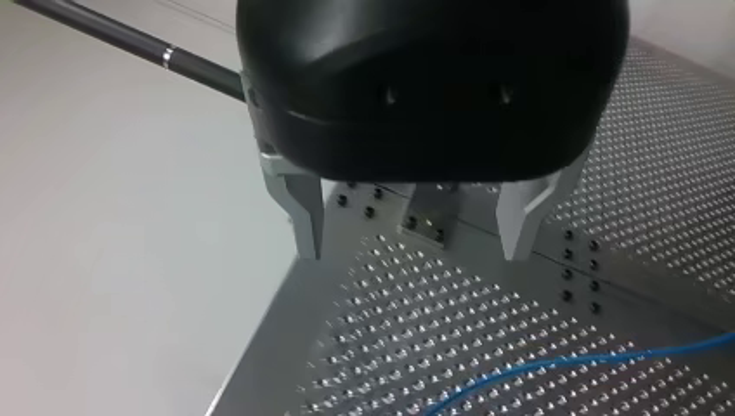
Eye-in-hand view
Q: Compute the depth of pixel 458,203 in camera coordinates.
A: Somewhere near 56.8 cm.
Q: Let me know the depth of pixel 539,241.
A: It's 56.5 cm away.
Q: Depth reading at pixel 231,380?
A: 37.2 cm, roughly.
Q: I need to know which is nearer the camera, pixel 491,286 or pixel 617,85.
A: Pixel 491,286, I think.
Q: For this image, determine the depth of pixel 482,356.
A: I'd estimate 45.1 cm.
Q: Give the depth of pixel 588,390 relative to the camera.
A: It's roughly 45.6 cm from the lens.
